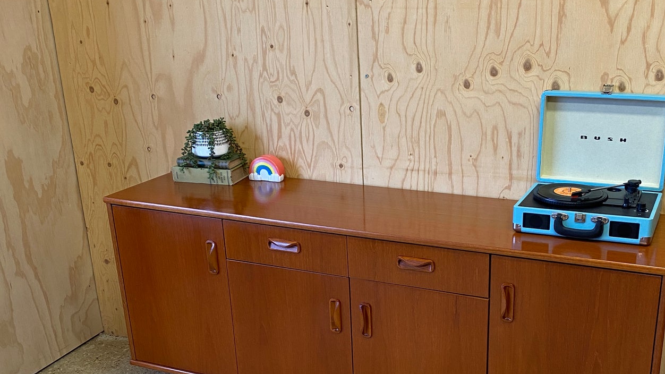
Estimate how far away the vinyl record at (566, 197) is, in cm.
201.2
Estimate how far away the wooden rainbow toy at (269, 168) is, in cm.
259.4
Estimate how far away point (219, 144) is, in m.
2.576
